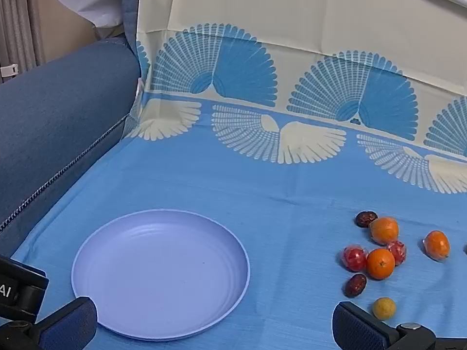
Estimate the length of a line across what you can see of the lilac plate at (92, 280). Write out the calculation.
Real span ≈ 19.7 cm
Edges: (71, 275), (250, 275)
Span in pixels = 250 − 71 = 179 px
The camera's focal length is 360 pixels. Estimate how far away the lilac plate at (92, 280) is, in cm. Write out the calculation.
Distance from the camera = focal length × real span ÷ span in pixels = 360 × 19.7 ÷ 179 = 39.6 cm
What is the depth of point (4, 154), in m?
0.397
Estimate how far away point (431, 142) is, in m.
0.657
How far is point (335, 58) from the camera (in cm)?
64.0
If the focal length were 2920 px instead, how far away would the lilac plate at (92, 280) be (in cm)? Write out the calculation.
Distance from the camera = focal length × real span ÷ span in pixels = 2920 × 19.7 ÷ 179 = 321.4 cm
